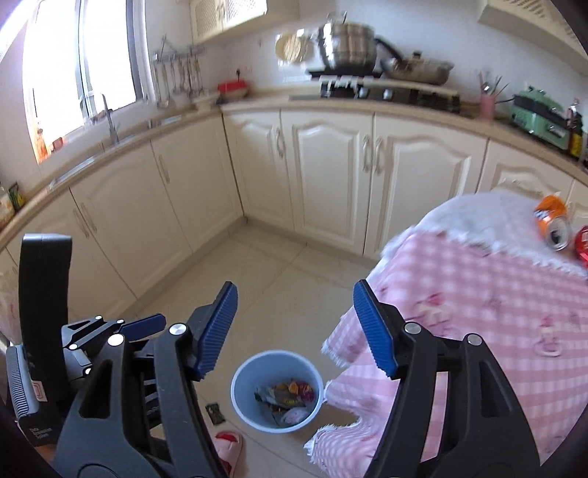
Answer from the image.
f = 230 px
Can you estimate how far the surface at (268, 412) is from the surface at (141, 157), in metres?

1.111

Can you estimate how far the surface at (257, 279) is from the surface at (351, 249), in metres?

0.493

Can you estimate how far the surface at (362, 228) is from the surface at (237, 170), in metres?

0.765

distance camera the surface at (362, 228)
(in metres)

0.972

